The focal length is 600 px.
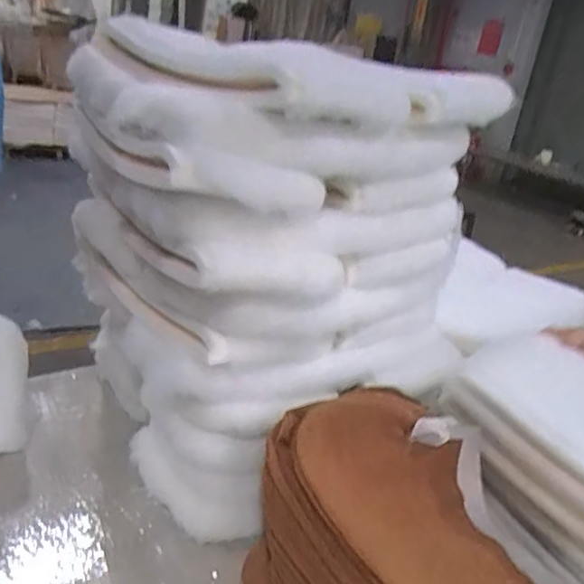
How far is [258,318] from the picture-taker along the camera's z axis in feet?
2.308

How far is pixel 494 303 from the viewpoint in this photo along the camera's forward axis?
1242 millimetres

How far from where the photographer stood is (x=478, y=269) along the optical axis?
1.299m

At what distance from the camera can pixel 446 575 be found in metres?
0.650

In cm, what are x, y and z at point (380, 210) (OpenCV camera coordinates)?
(11.4, -10.6, 77.9)

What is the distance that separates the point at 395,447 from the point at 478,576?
0.165 m

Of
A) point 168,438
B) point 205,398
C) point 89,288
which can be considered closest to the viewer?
point 205,398

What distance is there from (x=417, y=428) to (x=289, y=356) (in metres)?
0.181

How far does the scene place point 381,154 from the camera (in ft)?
2.425

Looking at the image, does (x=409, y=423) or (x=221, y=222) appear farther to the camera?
(x=409, y=423)

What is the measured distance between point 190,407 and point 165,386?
45mm

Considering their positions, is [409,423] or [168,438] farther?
[168,438]

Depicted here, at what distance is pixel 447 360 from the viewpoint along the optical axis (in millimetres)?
945

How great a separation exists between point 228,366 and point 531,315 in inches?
30.40

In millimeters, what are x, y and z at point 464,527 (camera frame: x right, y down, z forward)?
(209, 286, 737)

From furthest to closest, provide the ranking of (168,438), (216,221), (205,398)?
(168,438)
(205,398)
(216,221)

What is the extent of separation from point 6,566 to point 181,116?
58.2 centimetres

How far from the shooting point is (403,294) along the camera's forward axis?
0.865 m

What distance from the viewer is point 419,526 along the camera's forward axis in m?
0.702

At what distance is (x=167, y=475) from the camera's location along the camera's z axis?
848 mm

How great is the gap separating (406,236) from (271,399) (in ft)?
0.933

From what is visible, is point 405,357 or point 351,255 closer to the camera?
point 351,255

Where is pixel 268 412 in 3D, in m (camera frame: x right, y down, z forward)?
(-0.031, 0.159, 0.797)
